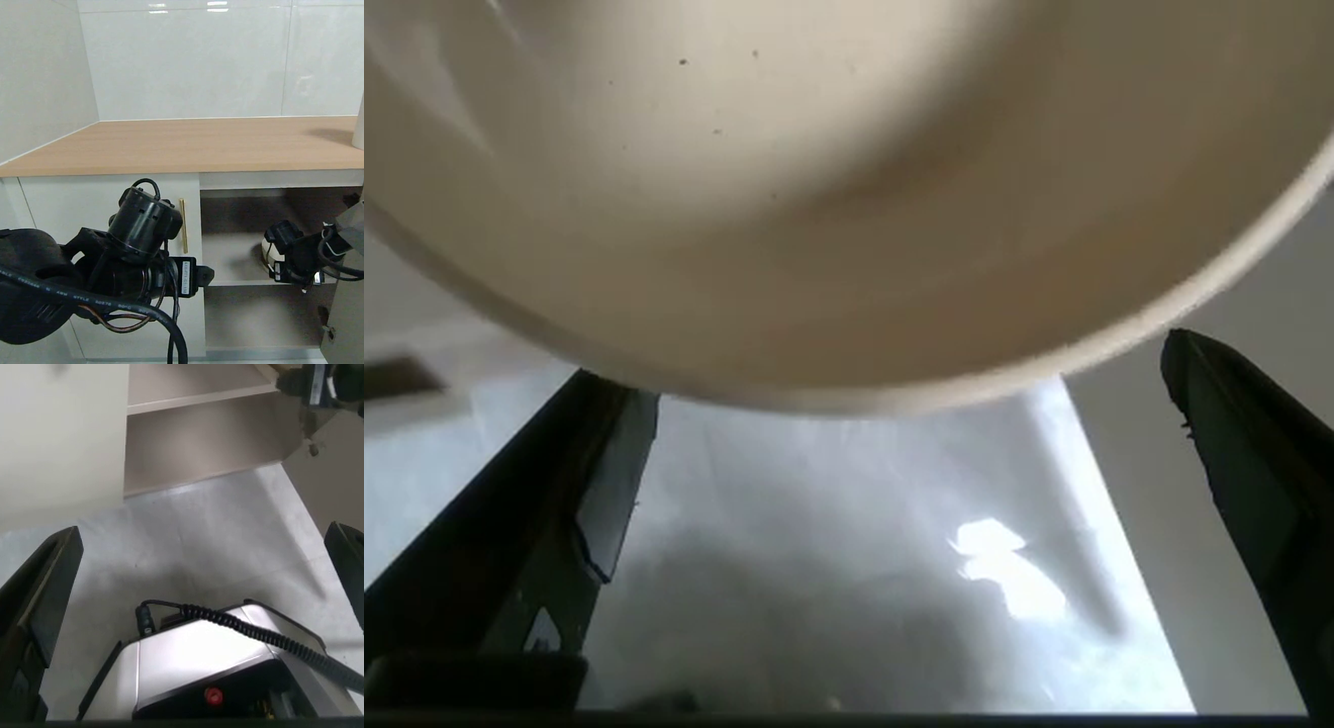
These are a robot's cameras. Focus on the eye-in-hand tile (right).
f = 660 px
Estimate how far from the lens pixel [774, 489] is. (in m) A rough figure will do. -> Maybe 0.55 m.
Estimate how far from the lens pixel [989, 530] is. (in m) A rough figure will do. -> Maybe 0.56 m.
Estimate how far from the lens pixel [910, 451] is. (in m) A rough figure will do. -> Maybe 0.56 m.
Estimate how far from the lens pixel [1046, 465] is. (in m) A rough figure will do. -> Maybe 0.56 m.
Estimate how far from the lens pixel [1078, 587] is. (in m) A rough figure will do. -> Maybe 0.57 m.
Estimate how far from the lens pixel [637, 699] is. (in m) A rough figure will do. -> Maybe 0.57 m.
